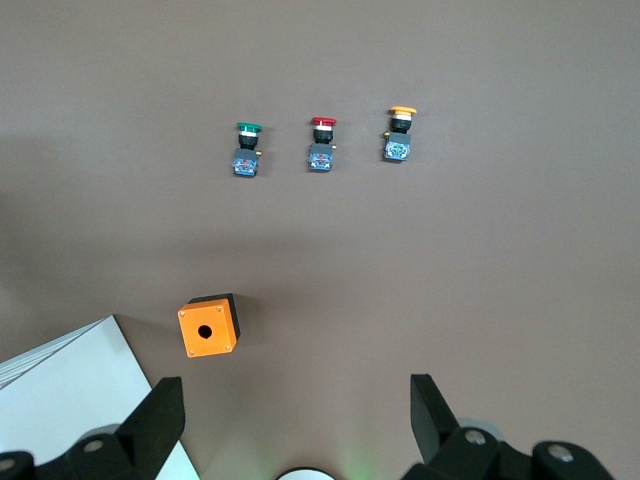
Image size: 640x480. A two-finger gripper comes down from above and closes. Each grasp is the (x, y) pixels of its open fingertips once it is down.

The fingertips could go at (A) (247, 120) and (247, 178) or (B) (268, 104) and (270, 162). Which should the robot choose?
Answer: A

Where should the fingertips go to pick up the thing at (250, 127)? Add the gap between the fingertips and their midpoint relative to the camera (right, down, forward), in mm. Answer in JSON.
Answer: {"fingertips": [[232, 146], [267, 153]], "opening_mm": 57, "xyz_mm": [-113, -143, 604]}

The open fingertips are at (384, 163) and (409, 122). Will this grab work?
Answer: No

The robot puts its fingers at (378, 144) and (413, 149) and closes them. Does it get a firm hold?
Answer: Yes

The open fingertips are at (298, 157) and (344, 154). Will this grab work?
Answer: Yes

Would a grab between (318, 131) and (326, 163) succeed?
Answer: No

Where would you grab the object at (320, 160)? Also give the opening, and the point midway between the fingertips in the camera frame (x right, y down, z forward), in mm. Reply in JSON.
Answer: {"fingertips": [[306, 143], [339, 145]], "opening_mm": 52, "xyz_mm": [0, -150, 599]}

